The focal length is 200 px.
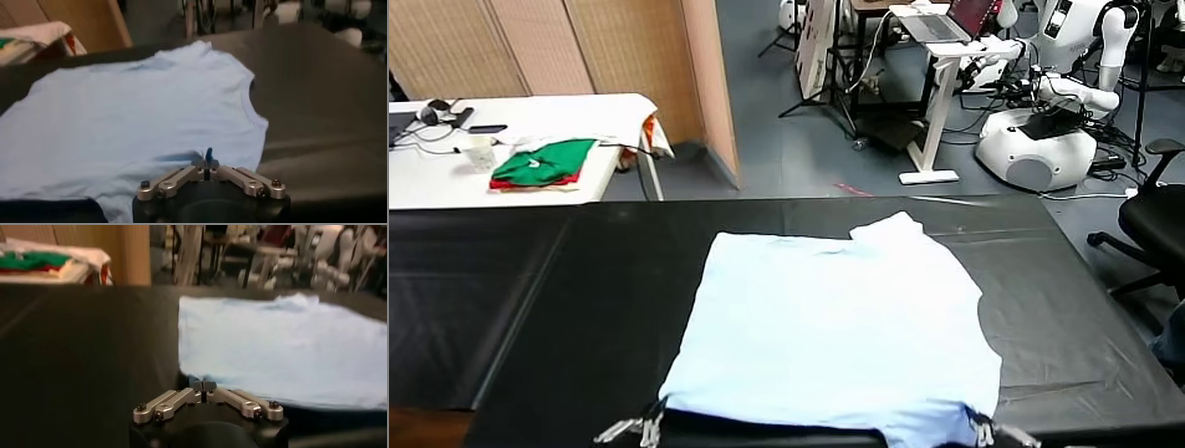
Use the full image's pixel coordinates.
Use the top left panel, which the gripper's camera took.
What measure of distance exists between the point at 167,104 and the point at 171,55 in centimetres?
22.2

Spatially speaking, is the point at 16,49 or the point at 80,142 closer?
the point at 80,142

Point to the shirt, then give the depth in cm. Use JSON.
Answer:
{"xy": [133, 115], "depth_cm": 43.7}

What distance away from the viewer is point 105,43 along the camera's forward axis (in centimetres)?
193.9

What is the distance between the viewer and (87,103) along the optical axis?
490 millimetres

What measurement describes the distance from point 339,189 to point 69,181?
39.0 cm

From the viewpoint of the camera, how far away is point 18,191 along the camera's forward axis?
1.016 ft

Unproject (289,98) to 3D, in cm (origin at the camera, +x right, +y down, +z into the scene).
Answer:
(19.8, -3.5, 41.5)

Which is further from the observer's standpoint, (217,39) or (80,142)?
(217,39)

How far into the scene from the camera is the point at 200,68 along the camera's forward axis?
0.557 m

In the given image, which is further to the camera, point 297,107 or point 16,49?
point 16,49

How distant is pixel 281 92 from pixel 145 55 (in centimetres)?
46.5

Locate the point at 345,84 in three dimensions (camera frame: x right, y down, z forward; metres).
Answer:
(0.327, -0.067, 0.427)

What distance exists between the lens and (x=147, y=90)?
50.5cm

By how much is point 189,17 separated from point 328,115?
2479mm

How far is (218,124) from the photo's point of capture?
38.1 centimetres

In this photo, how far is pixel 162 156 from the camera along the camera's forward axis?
0.325 metres

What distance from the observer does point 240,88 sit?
46.3 cm
